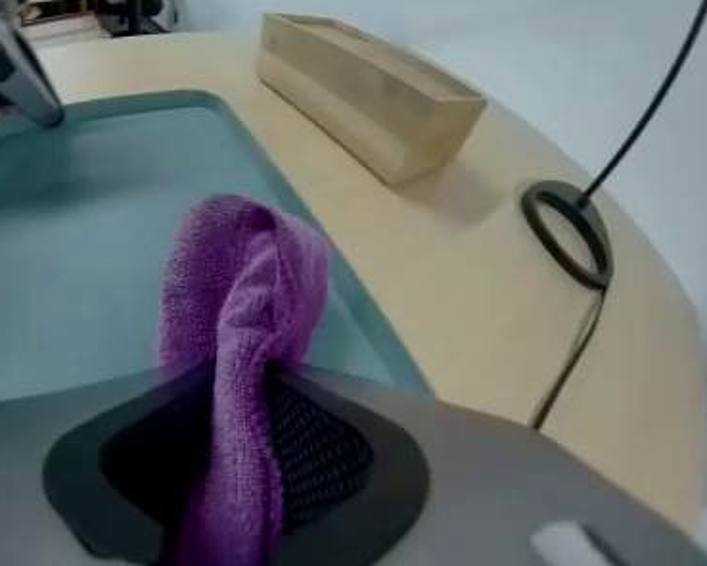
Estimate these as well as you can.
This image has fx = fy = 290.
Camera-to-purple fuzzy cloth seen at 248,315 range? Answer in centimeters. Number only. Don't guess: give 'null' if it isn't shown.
9.9
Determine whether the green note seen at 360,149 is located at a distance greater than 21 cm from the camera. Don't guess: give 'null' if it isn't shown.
null
